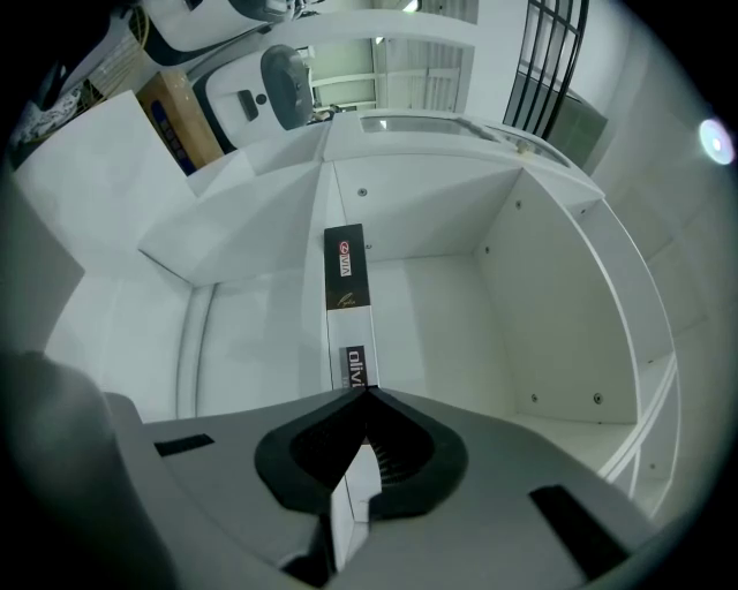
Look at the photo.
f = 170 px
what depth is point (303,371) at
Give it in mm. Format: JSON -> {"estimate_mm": 109}
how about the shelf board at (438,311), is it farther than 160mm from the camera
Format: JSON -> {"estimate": true}
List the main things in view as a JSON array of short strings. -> ["gripper jaws", "long narrow box", "white shelf unit", "brown box", "white and grey chair-like objects", "black metal bars", "ceiling lights"]
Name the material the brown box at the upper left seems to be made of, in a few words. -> Brown cardboard
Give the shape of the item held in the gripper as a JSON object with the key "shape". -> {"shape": "long, narrow rectangular"}
